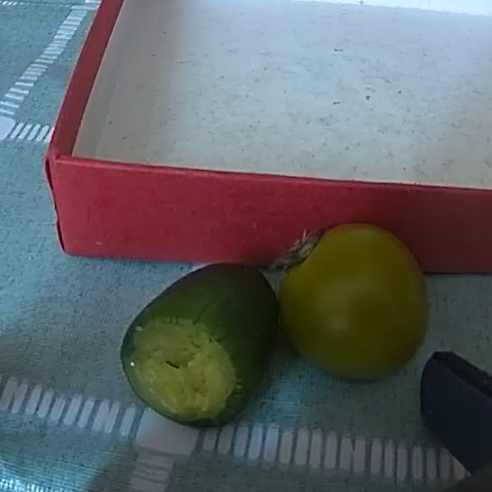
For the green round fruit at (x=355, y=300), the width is 34 mm.
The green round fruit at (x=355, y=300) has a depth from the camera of 141 mm.
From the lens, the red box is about 252 mm away.
